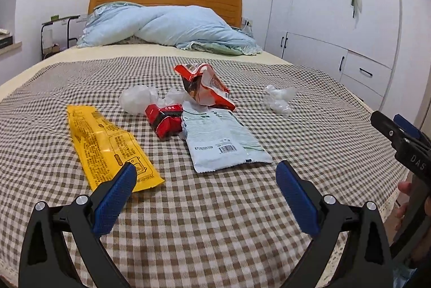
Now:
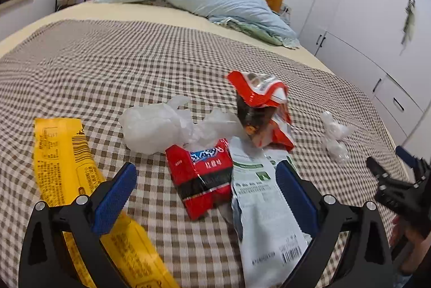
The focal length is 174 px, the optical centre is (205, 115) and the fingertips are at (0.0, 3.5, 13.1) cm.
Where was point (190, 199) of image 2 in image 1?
[158, 127]
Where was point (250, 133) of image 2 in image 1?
[193, 95]
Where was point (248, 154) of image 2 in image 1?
[195, 109]
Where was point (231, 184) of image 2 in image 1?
[181, 116]
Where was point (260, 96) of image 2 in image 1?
[193, 73]
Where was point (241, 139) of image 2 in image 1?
[190, 102]
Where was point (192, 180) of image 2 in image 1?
[158, 116]
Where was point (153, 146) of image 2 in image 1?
[137, 106]
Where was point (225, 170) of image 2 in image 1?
[177, 111]
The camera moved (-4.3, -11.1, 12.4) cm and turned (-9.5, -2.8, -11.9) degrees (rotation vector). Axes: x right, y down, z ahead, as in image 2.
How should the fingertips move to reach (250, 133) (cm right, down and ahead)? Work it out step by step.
Match in image 1: (193, 95)
Lens distortion: small
Corrected for the turn = (193, 95) rotated by (9.5, 2.8, 11.9) degrees = (209, 64)
Parallax in y = 64 − 133 = -69 px
Pixels from centre = 64 − 115 = -51 px
Depth = (focal length × move down − pixels from centre × move ahead) / parallax = (174 × (-11.1) − (-51) × 12.4) / (-69) = (-1931.4 − (-632.4)) / (-69) = -1299 / (-69) = 18.8 cm
Right of the camera ≈ 5.0 cm
Down from the camera ≈ 2.1 cm
Offset = (right, down, depth) − fingertips = (5.0, 2.1, 18.8) − (0.0, 3.5, 13.1) = (5.0, -1.4, 5.7) cm
Is that point where the fingertips would close? no
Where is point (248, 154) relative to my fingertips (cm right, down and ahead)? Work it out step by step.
Match in image 1: (195, 109)
Lens distortion: small
Corrected for the turn = (195, 109) rotated by (9.5, 2.8, 11.9) degrees = (208, 79)
Parallax in y = 79 − 154 = -75 px
Pixels from centre = 79 − 115 = -36 px
Depth = (focal length × move down − pixels from centre × move ahead) / parallax = (174 × (-11.1) − (-36) × 12.4) / (-75) = (-1931.4 − (-446.4)) / (-75) = -1485 / (-75) = 19.8 cm
Right of the camera ≈ 5.0 cm
Down from the camera ≈ 4.6 cm
Offset = (right, down, depth) − fingertips = (5.0, 4.6, 19.8) − (0.0, 3.5, 13.1) = (5.0, 1.1, 6.7) cm
Is that point where the fingertips would close? no
